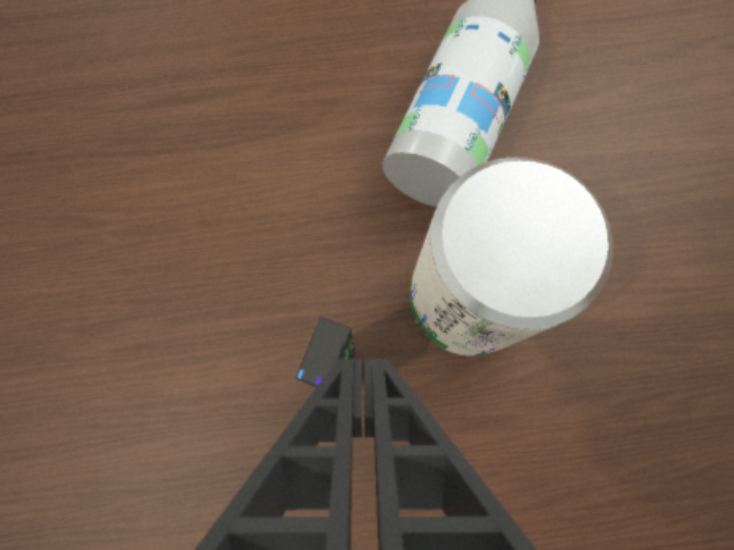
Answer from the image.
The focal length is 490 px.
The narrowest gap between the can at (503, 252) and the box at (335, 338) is 4.1 cm.
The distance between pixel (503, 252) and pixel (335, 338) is 7.7 cm.
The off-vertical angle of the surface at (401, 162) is 0°.
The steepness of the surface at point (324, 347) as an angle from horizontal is 0°.
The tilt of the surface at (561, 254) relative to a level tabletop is 0°.
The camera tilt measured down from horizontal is 75°.
